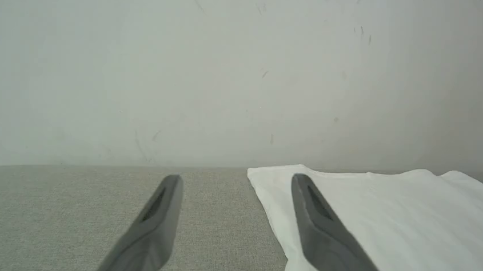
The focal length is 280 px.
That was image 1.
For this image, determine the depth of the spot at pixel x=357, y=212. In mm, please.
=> 327 millimeters
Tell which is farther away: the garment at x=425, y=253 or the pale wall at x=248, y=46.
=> the pale wall
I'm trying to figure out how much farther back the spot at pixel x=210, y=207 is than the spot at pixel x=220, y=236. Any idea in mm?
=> 48 millimeters
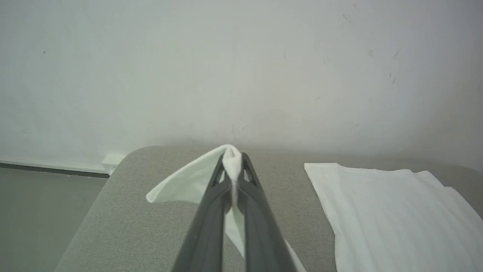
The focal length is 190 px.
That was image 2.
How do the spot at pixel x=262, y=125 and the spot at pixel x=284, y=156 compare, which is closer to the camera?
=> the spot at pixel x=284, y=156
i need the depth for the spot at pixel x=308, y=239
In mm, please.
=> 338 millimeters
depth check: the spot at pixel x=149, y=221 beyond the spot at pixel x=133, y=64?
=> nope
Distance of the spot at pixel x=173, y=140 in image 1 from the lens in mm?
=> 560 millimeters
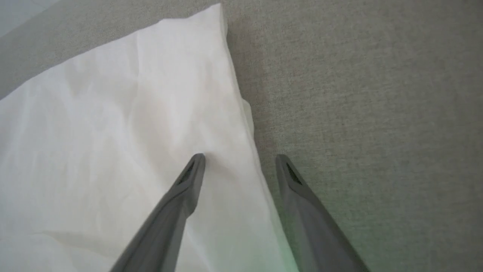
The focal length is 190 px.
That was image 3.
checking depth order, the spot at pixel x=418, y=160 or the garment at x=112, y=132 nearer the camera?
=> the spot at pixel x=418, y=160
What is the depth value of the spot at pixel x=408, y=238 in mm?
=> 85 millimeters
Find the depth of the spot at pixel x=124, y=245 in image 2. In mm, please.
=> 317 millimeters
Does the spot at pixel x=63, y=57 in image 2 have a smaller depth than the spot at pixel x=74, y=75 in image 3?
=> nope
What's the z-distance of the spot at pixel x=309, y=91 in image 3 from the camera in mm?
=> 115 millimeters
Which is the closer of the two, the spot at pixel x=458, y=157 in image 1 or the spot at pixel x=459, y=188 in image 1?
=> the spot at pixel x=459, y=188 in image 1
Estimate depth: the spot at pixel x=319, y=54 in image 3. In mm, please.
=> 120 millimeters
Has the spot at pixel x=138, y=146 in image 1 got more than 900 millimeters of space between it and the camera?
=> nope
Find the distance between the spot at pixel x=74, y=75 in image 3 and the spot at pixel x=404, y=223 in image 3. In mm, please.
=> 269 millimeters
